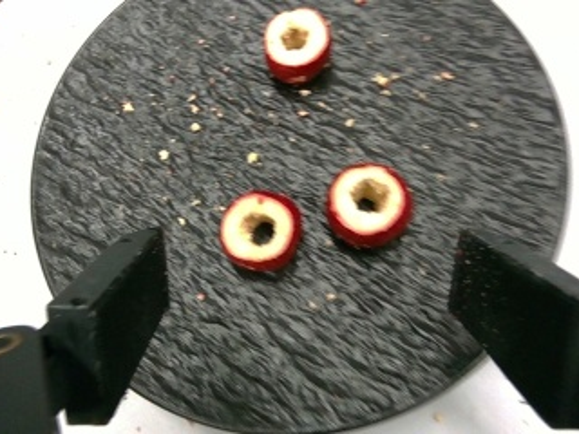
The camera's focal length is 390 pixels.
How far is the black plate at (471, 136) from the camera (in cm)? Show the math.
Real size ≈ 19.9 cm
Edge pixels: (33, 216), (563, 216)
Size in the image = 563 - 33 = 530 px
Distance = focal length × real size / size in the image = 390 × 19.9 / 530 = 14.6 cm
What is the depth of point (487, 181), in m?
0.14
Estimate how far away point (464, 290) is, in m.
0.09
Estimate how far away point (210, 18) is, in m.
0.18
